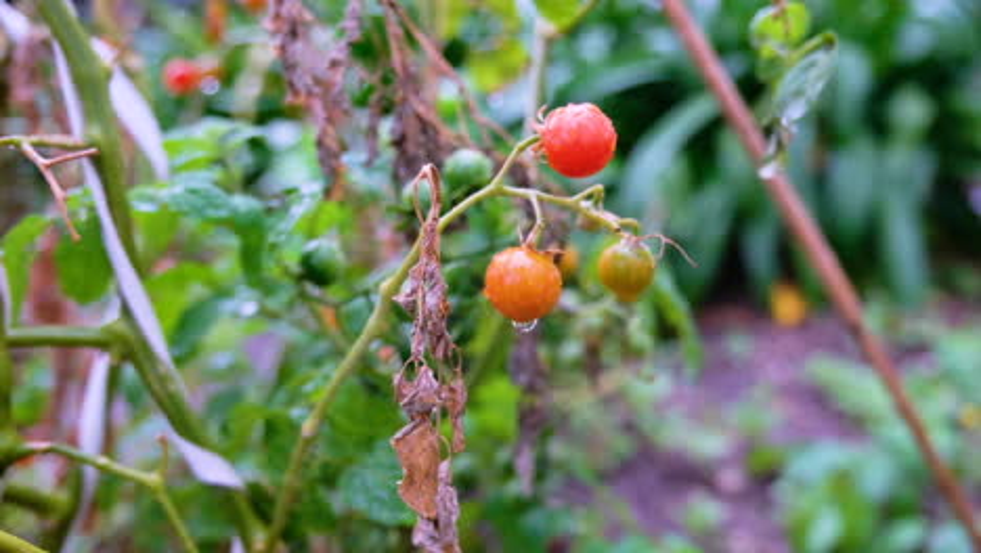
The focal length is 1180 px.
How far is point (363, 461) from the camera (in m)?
0.430
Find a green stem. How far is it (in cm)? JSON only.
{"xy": [575, 206], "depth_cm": 36.1}
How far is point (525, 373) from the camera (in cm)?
47.9
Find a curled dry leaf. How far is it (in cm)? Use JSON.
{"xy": [428, 281], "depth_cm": 32.9}
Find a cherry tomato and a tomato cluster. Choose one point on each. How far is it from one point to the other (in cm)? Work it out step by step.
Cherry tomato: at (522, 283), depth ≈ 33.8 cm
Tomato cluster: at (546, 273), depth ≈ 33.9 cm
Gap in the image plane ≈ 0.7 cm
Depth gap = 33.9 - 33.8 = 0.1 cm
Total distance = √(gap in the image plane² + depth gap²) = √(0.7² + 0.1²) = 0.7 cm
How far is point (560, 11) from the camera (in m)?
0.498
